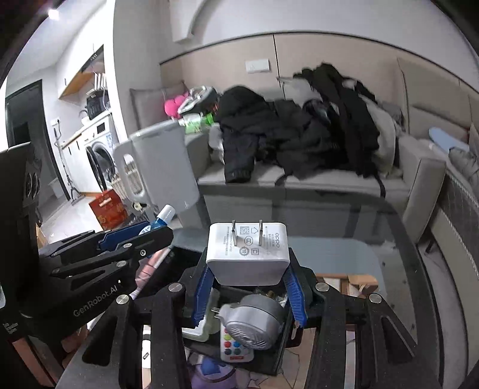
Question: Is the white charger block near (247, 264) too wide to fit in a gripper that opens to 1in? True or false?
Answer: true

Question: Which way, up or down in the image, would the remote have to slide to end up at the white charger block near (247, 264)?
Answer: up

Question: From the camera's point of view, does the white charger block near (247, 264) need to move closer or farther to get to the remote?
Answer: farther

